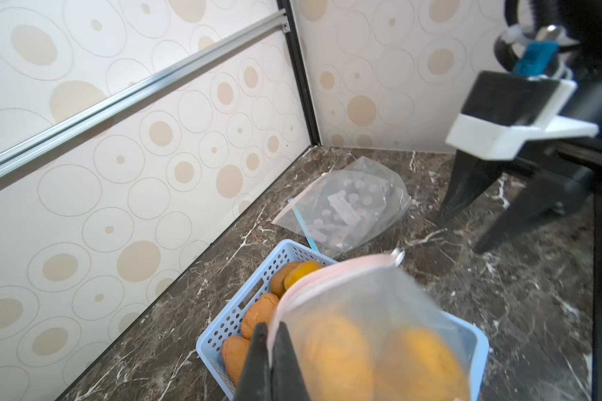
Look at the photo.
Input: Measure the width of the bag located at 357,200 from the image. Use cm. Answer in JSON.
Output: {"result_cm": 28.3}
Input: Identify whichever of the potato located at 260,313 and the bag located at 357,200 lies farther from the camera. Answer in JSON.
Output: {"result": "bag"}
